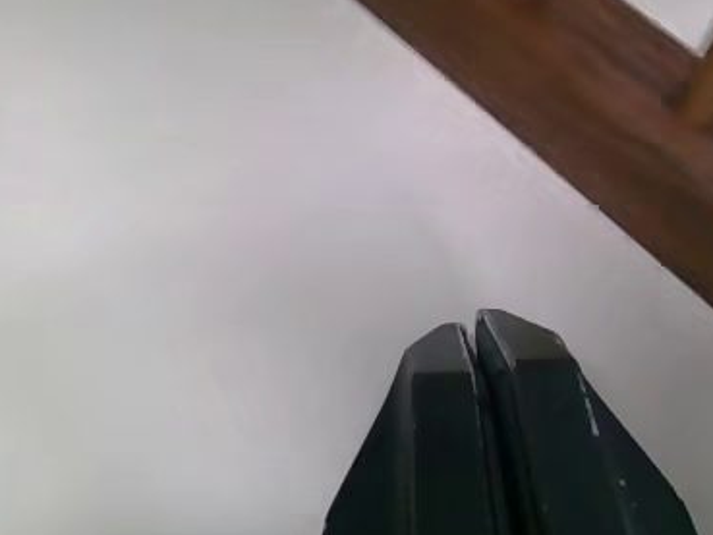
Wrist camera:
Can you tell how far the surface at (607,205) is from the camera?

about 13.8 centimetres

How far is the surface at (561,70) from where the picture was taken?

about 13.3 centimetres

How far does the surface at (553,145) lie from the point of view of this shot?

about 14.2 centimetres

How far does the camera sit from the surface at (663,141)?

about 12.2 centimetres

